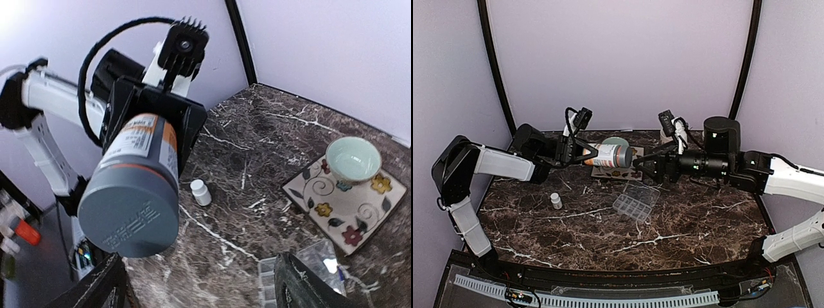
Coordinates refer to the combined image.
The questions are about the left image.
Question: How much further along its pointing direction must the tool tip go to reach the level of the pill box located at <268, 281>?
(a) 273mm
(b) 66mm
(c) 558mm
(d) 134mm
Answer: d

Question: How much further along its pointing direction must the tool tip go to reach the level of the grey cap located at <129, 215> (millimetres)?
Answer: 11mm

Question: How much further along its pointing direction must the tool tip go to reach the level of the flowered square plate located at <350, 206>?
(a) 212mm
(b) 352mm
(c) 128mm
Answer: a

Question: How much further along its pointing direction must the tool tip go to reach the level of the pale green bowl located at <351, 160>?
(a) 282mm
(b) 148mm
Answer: a

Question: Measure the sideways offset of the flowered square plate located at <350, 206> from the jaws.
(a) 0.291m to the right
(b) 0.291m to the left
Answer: a

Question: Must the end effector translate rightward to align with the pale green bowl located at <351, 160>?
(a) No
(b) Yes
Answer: b

